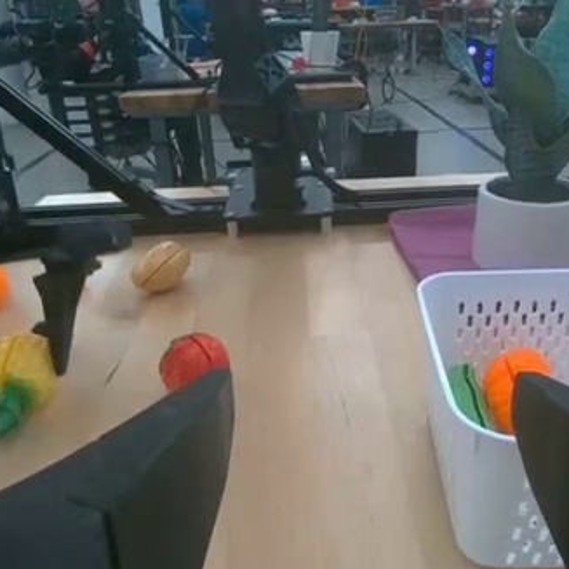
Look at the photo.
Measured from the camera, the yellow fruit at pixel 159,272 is 51.0 cm away.
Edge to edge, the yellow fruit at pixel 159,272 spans 5.2 cm.
